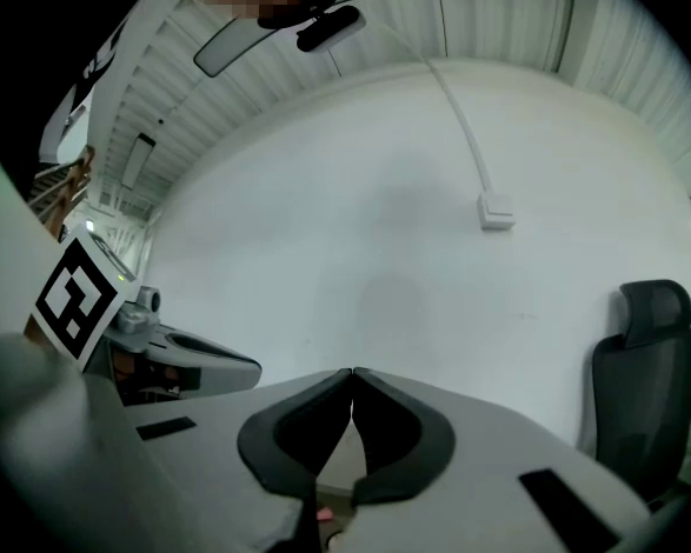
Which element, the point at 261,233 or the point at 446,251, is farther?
the point at 261,233

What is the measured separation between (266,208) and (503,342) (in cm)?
94.8

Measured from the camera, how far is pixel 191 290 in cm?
84.9

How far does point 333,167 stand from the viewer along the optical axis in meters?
0.634

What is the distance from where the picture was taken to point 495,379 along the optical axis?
1.016 ft

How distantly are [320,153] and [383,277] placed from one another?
622 millimetres

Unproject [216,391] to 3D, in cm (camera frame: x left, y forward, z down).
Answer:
(10.6, 11.2, 9.3)

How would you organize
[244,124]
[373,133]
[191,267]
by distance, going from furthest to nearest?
[244,124], [191,267], [373,133]

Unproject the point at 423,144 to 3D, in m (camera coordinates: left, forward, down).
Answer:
(-0.273, 0.513, -0.475)

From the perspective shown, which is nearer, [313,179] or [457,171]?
[457,171]

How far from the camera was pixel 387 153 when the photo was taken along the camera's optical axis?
1.828 feet

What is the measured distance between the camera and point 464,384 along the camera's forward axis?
0.336 m

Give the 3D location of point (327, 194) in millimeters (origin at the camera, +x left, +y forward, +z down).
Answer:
(66, 610, -297)

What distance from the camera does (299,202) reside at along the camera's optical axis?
65.4 centimetres

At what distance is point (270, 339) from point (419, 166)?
2.492 ft

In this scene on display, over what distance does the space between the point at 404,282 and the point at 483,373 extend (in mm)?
303

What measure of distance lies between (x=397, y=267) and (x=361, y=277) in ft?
0.329

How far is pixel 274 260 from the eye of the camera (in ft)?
2.063

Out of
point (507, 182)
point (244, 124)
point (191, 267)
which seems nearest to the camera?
point (507, 182)

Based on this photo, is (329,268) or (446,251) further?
(329,268)

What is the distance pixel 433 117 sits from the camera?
52.4cm

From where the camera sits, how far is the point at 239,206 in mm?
828

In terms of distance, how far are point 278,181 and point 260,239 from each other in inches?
11.62
